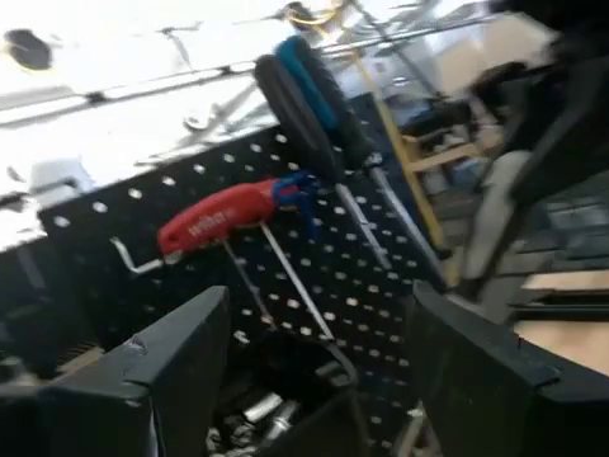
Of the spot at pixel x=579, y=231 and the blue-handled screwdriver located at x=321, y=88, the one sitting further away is the spot at pixel x=579, y=231.
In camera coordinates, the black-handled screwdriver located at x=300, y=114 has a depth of 33 cm.
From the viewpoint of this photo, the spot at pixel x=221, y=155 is 32 cm away.
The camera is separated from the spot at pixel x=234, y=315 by 29 cm.
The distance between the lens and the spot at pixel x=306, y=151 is 33 cm.
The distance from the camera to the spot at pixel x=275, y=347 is 28 cm.
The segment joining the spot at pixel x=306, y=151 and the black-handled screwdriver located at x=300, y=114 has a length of 3 cm.
